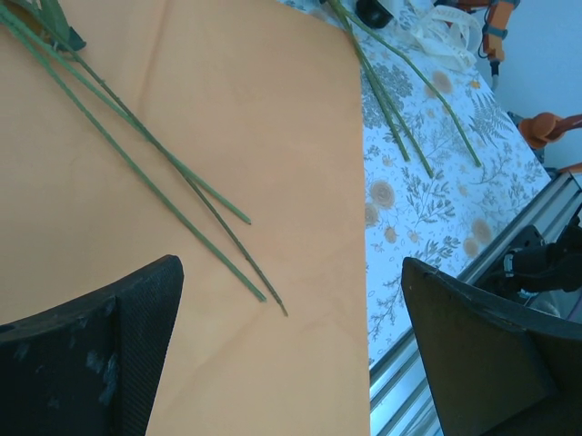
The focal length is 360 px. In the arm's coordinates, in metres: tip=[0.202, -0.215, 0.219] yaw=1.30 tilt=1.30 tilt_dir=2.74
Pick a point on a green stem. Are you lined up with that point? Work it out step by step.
Green stem: at (16, 34)
Spot straight below the gripper: (200, 319)
Gap right in the image ≈ -0.201 m
Gap up in the image ≈ 0.247 m
Image right, in the arm's axes = (cos(yaw), sin(yaw)) = (cos(1.30), sin(1.30)) = (0.267, 0.964)
Image up, in the arm's axes = (-sin(yaw), cos(yaw)) = (-0.964, 0.267)
Move = gap right · image right + gap up · image up = -0.201 · (0.267, 0.964) + 0.247 · (-0.964, 0.267) = (-0.292, -0.128) m
New position = tip + move = (0.202, -0.215) + (-0.292, -0.128) = (-0.090, -0.343) m
Length of the move = √((-0.292)² + (-0.128)²) = 0.319 m
Lined up (within 0.02 m)? 0.319 ≥ 0.02, so no
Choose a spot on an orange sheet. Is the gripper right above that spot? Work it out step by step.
Orange sheet: at (245, 85)
Spot straight below the gripper: (200, 319)
Gap right in the image ≈ 0.023 m
Gap up in the image ≈ 0.274 m
Image right, in the arm's axes = (cos(yaw), sin(yaw)) = (cos(1.30), sin(1.30)) = (0.267, 0.964)
Image up, in the arm's axes = (-sin(yaw), cos(yaw)) = (-0.964, 0.267)
Move = gap right · image right + gap up · image up = 0.023 · (0.267, 0.964) + 0.274 · (-0.964, 0.267) = (-0.258, 0.095) m
New position = tip + move = (0.202, -0.215) + (-0.258, 0.095) = (-0.056, -0.120) m
Length of the move = √((-0.258)² + 0.095²) = 0.275 m
Lined up (within 0.02 m)? 0.275 ≥ 0.02, so no
